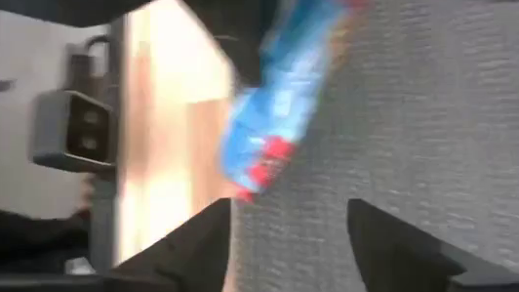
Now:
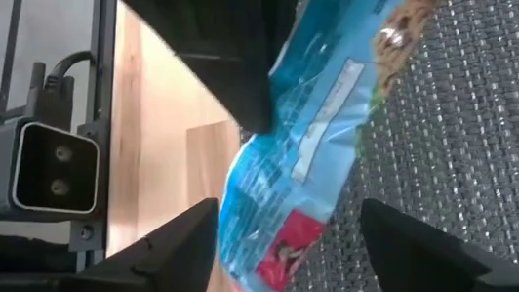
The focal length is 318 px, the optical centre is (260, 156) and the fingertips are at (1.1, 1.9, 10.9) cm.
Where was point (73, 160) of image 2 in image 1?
[98, 123]
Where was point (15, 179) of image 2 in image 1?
[62, 133]
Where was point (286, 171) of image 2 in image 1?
[272, 112]
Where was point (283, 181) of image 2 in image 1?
[270, 118]
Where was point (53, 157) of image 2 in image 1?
[83, 120]
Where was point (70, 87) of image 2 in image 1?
[93, 64]
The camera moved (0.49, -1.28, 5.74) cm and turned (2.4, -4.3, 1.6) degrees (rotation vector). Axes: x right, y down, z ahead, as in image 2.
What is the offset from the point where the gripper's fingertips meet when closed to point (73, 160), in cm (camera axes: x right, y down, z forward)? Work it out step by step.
In image 1: (98, 123)
Lens distortion: small
Without the rotation = (98, 123) rotated by (-2.4, 4.3, -1.6) degrees = (127, 141)
Parallax in x = 127 - 73 = 54 px
Pixels from centre = 127 - 260 = -133 px
Depth = (focal length * move right - pixels from centre * move ahead) / parallax = (318 * 0.49 - (-133) * 5.74) / 54 = (155.82 - (-763.42)) / 54 = 919.24 / 54 = 17.0 cm
Right of the camera = (x - centre x) * depth / focal length = (73 - 260) * 17.0 / 318 = -10.0 cm
Down from the camera = (y - centre y) * depth / focal length = (160 - 156) * 17.0 / 318 = 0.2 cm
Offset = (right, down, depth) - fingertips = (-10.0, 0.2, 17.0) - (1.1, 1.9, 10.9) = (-11.1, -1.7, 6.1) cm
If I closed now, would that point be between the fingertips? no
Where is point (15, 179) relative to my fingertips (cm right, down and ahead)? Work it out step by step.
In image 1: (62, 133)
Lens distortion: small
Without the rotation = (62, 133) rotated by (-2.4, 4.3, -1.6) degrees = (94, 152)
Parallax in x = 94 - 15 = 79 px
Pixels from centre = 94 - 260 = -166 px
Depth = (focal length * move right - pixels from centre * move ahead) / parallax = (318 * 0.49 - (-166) * 5.74) / 79 = (155.82 - (-952.84)) / 79 = 1108.66 / 79 = 14.0 cm
Right of the camera = (x - centre x) * depth / focal length = (15 - 260) * 14.0 / 318 = -10.8 cm
Down from the camera = (y - centre y) * depth / focal length = (179 - 156) * 14.0 / 318 = 1.0 cm
Offset = (right, down, depth) - fingertips = (-10.8, 1.0, 14.0) - (1.1, 1.9, 10.9) = (-11.9, -0.9, 3.1) cm
If I closed now, would that point be between the fingertips? no
